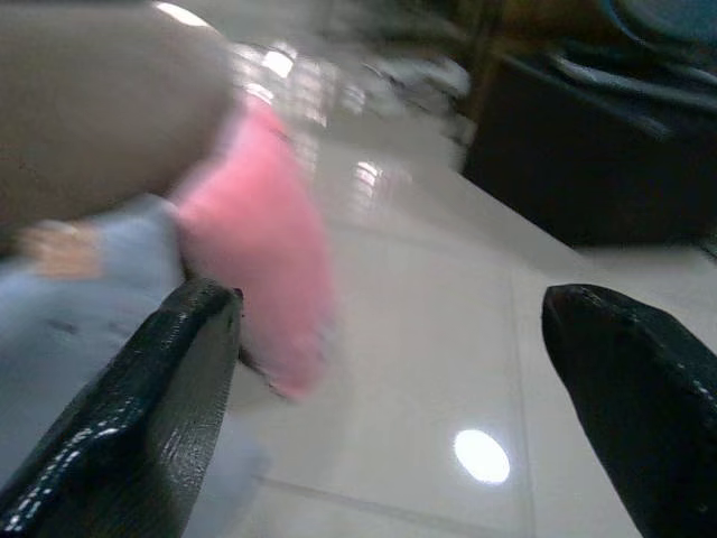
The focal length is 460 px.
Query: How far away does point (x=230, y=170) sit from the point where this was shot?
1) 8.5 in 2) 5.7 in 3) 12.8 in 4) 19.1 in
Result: 4)
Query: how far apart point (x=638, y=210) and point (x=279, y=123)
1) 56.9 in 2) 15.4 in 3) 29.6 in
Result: 3)
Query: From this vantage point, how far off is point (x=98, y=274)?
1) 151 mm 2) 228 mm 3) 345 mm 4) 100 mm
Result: 3)
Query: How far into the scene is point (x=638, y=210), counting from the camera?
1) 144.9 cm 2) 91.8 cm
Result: 2)
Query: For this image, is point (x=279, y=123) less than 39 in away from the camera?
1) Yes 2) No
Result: 1)
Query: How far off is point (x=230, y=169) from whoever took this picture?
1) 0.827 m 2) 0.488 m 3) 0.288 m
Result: 2)
